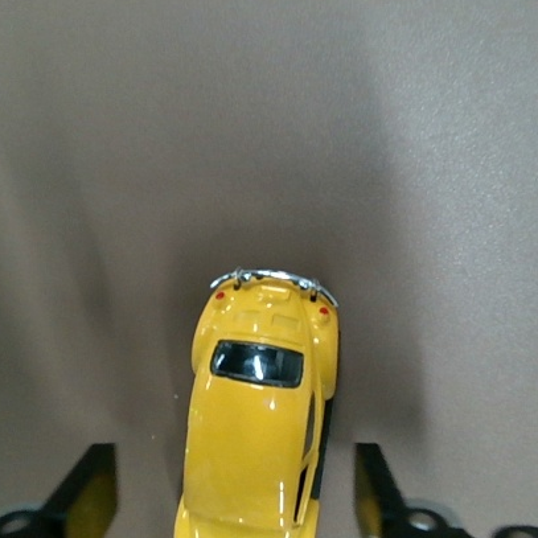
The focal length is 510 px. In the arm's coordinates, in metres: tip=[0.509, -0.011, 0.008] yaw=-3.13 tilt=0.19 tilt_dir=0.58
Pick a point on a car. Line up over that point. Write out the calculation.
Car: at (257, 422)
Spot straight below the gripper: (235, 462)
Error right in the image ~ 0.011 m
Error up in the image ~ 0.024 m
Image right, in the arm's axes = (cos(yaw), sin(yaw)) = (cos(-3.13), sin(-3.13)) = (-1.000, -0.012)
Image up, in the arm's axes = (-sin(yaw), cos(yaw)) = (0.012, -1.000)
Move = error right * image right + error up * image up = 0.011 * (-1.000, -0.012) + 0.024 * (0.012, -1.000) = (-0.011, -0.024) m
Target = tip + move = (0.509, -0.011) + (-0.011, -0.024) = (0.498, -0.035) m
Length of the move = sqrt((-0.011)**2 + (-0.024)**2) = 0.026 m
Lined up already (within 0.02 m)? 0.026 >= 0.02, so no
